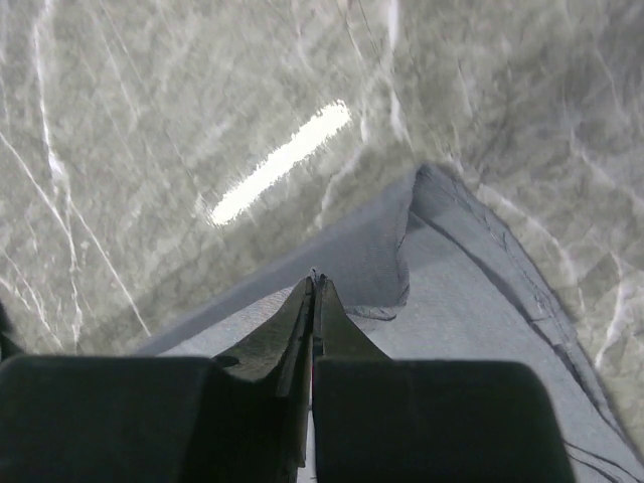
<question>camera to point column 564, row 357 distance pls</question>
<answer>about 199 mm</answer>
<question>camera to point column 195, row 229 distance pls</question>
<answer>about 237 mm</answer>
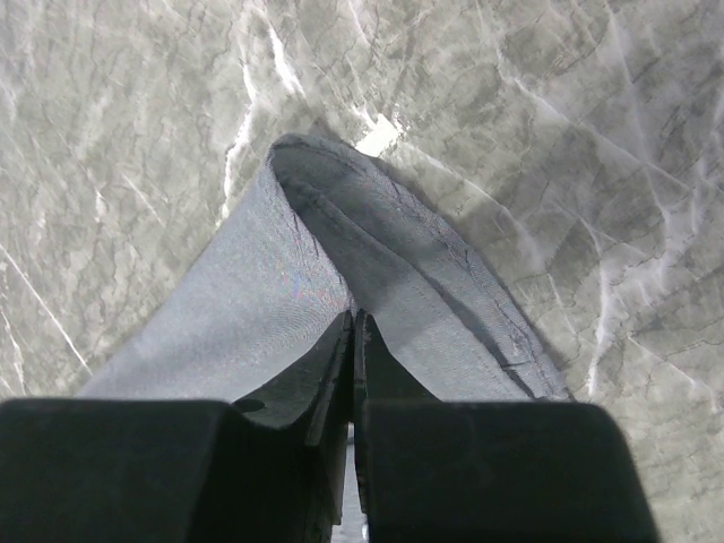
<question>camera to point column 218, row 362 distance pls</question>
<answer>about 223 mm</answer>
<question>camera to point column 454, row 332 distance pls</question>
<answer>about 170 mm</answer>
